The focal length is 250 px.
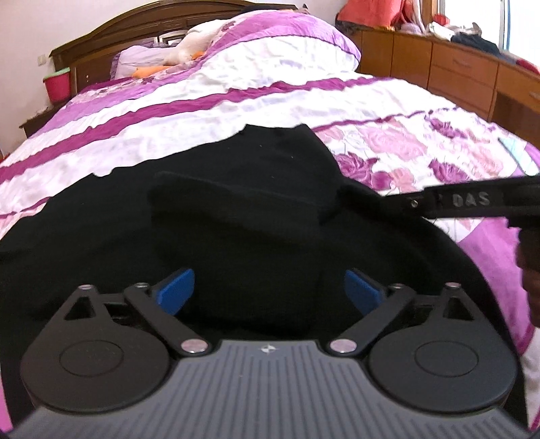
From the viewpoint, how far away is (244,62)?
29.33 inches

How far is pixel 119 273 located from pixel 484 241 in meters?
0.361

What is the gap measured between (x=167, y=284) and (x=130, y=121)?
0.565m

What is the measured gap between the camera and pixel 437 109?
533 millimetres

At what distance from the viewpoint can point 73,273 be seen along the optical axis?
173 millimetres

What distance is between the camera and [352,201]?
0.226 m

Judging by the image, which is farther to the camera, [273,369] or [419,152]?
[419,152]

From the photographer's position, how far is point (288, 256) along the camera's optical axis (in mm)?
160

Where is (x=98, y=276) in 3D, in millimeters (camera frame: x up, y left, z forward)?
(-55, 147, 174)

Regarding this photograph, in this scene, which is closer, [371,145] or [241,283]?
[241,283]

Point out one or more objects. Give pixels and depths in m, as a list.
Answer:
- black garment (236,216): 0.163 m
- bed (270,101): 0.487 m

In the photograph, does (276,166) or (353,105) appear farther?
(353,105)

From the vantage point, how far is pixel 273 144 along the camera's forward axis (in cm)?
34.1

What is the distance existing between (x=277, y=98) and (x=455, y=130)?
16.32 inches

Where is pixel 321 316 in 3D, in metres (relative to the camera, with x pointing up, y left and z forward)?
(-0.069, -0.034, 0.154)

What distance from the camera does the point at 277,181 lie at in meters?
0.273

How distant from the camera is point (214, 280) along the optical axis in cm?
15.6

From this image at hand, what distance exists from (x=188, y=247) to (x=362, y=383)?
0.143 metres
